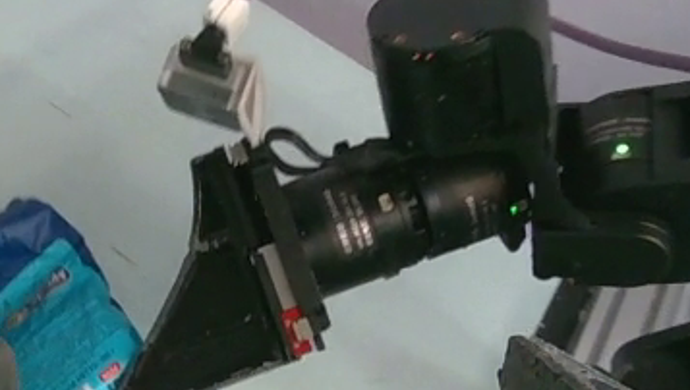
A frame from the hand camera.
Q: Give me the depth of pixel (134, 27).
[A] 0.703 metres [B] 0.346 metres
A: A
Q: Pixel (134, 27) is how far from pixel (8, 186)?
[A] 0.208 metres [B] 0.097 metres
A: A
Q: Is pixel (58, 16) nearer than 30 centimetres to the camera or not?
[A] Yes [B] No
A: B
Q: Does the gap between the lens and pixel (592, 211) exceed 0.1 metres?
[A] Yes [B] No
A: A
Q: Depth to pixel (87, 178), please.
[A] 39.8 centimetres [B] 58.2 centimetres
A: B
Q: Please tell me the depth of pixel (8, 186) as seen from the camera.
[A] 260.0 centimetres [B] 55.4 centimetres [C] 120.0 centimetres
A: B
